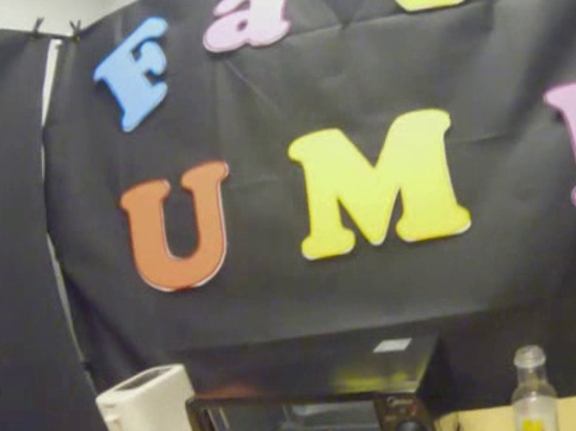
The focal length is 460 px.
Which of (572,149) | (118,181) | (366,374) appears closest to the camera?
(366,374)

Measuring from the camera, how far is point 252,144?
1.024m

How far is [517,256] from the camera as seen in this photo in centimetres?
79.2

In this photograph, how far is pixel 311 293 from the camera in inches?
37.44

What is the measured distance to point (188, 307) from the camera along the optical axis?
1058mm

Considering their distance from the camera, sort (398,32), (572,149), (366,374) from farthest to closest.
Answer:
1. (398,32)
2. (572,149)
3. (366,374)

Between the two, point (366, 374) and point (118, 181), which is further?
point (118, 181)

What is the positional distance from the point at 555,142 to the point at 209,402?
824 mm

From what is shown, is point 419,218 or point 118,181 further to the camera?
point 118,181

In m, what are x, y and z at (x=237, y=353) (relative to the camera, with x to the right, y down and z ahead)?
(-0.129, 0.351, 0.999)

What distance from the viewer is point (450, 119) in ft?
2.854

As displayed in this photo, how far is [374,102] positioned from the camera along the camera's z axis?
0.937 m

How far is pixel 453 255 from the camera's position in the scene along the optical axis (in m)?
0.846

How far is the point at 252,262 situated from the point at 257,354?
0.235 m

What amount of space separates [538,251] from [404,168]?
0.333 meters

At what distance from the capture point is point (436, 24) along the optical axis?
0.899 metres

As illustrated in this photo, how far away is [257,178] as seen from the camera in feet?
3.325

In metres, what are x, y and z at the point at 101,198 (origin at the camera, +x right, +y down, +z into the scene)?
(-0.516, -0.074, 1.163)

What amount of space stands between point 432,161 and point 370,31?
0.391m

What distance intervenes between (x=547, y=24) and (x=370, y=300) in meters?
0.796

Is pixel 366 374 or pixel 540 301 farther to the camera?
pixel 540 301

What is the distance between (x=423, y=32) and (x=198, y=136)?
0.574m

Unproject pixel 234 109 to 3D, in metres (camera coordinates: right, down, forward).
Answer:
(-0.137, -0.283, 1.042)
